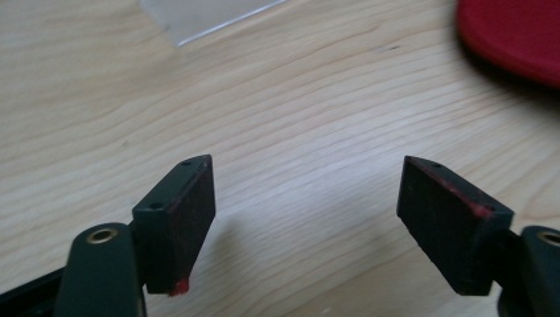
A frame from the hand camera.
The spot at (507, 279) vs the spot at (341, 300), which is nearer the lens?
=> the spot at (507, 279)
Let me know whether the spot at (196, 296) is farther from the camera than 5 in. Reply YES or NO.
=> NO
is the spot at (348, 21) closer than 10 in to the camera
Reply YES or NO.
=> YES
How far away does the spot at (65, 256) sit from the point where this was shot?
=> 4.2 in
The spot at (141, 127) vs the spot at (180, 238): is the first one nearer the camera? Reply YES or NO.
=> NO
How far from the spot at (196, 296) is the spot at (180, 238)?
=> 1.8 in
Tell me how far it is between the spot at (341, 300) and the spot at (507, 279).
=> 2.1 in
